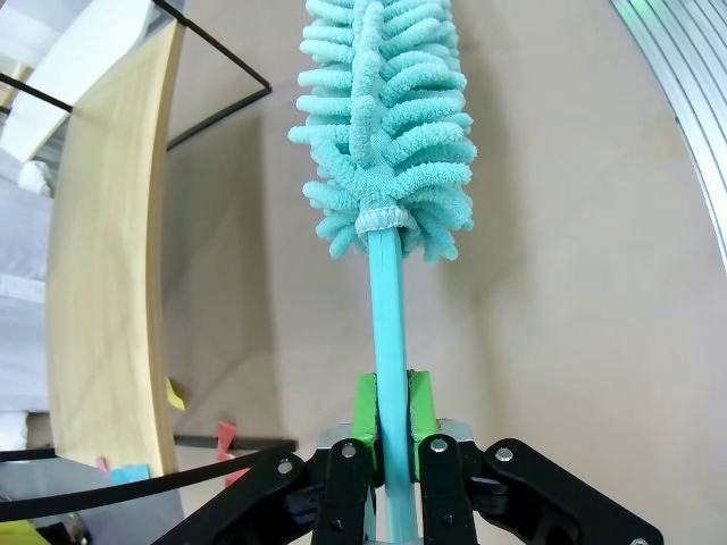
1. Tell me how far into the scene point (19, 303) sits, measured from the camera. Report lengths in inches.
16.2 inches
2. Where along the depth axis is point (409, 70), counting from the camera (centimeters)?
12.1 centimeters
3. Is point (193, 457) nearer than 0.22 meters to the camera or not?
no
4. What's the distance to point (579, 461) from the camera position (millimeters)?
269 millimeters
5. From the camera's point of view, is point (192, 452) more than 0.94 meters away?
no
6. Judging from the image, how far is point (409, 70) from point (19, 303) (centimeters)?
57.2 centimeters
